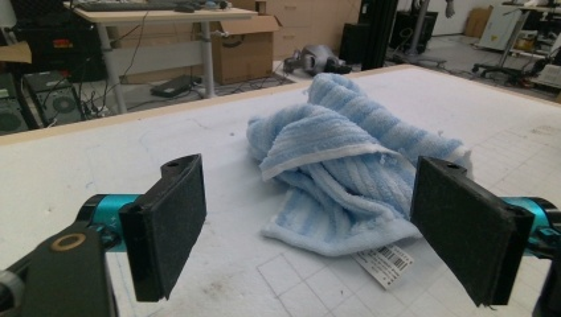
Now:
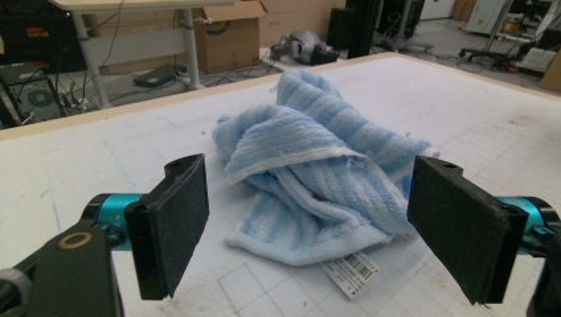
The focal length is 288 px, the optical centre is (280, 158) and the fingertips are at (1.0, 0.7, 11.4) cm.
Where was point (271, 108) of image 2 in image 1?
[307, 108]
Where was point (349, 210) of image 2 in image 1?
[383, 204]
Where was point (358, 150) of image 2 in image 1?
[391, 148]
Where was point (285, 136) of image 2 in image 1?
[320, 133]
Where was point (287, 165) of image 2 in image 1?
[321, 161]
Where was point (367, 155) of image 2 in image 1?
[399, 152]
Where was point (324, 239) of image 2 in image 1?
[359, 231]
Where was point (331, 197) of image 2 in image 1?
[365, 191]
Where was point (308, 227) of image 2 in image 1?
[341, 221]
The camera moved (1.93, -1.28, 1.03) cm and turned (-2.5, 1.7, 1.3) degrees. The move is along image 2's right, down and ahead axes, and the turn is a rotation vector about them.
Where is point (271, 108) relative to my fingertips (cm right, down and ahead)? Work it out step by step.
Match in image 1: (307, 108)
Lens distortion: small
Corrected for the turn = (307, 108) rotated by (2.5, -1.7, -1.3) degrees = (297, 95)
Disparity in x = 297 - 271 = 26 px
Pixels from centre = 297 - 280 = 17 px
Depth = (focal length * move right - pixels from centre * move ahead) / disparity = (288 * 1.93 - 17 * 1.03) / 26 = (555.84 - 17.51) / 26 = 538.33 / 26 = 20.7 cm
Right of the camera = (x - centre x) * depth / focal length = (271 - 280) * 20.7 / 288 = -0.6 cm
Down from the camera = (y - centre y) * depth / focal length = (108 - 158) * 20.7 / 288 = -3.6 cm
Offset = (right, down, depth) - fingertips = (-0.6, -3.6, 20.7) - (1.0, 0.7, 11.4) = (-1.6, -4.3, 9.3) cm
Between the fingers? no
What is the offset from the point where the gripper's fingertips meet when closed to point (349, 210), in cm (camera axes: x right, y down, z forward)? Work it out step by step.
Match in image 1: (383, 204)
Lens distortion: small
Corrected for the turn = (383, 204) rotated by (2.5, -1.7, -1.3) degrees = (374, 189)
Disparity in x = 374 - 349 = 25 px
Pixels from centre = 374 - 280 = 94 px
Depth = (focal length * move right - pixels from centre * move ahead) / disparity = (288 * 1.93 - 94 * 1.03) / 25 = (555.84 - 96.82) / 25 = 459.02 / 25 = 18.4 cm
Right of the camera = (x - centre x) * depth / focal length = (349 - 280) * 18.4 / 288 = 4.4 cm
Down from the camera = (y - centre y) * depth / focal length = (210 - 158) * 18.4 / 288 = 3.3 cm
Offset = (right, down, depth) - fingertips = (4.4, 3.3, 18.4) - (1.0, 0.7, 11.4) = (3.4, 2.6, 7.0) cm
Between the fingers? no
